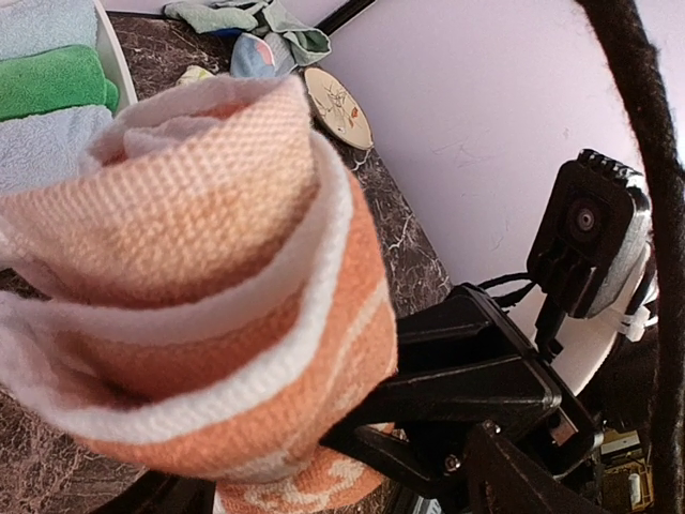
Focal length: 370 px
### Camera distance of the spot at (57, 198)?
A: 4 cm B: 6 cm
A

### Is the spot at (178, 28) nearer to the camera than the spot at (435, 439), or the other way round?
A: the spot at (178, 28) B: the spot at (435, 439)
B

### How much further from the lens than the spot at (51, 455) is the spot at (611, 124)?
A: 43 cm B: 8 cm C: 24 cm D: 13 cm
A

